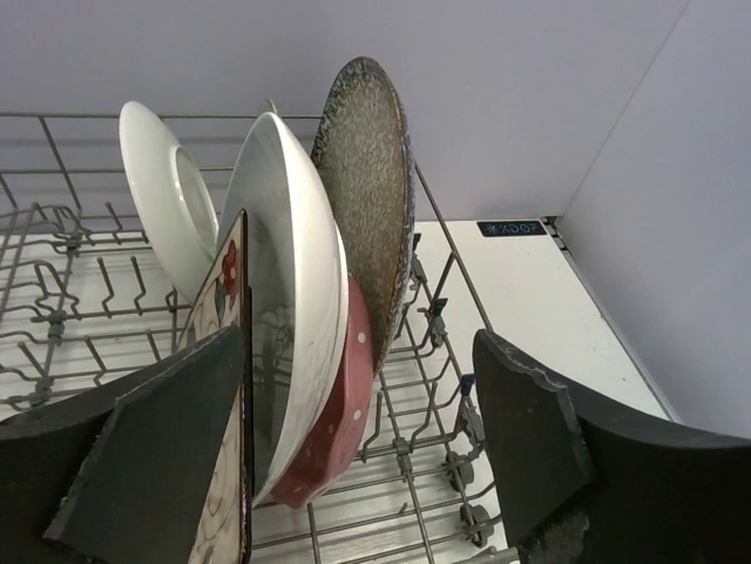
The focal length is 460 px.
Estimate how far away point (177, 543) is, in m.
0.098
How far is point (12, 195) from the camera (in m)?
0.503
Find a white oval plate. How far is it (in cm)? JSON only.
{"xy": [296, 252], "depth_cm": 16.4}
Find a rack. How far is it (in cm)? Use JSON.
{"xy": [89, 308], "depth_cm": 47.7}
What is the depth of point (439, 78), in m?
0.532
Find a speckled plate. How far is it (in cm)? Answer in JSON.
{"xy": [360, 158], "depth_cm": 37.5}
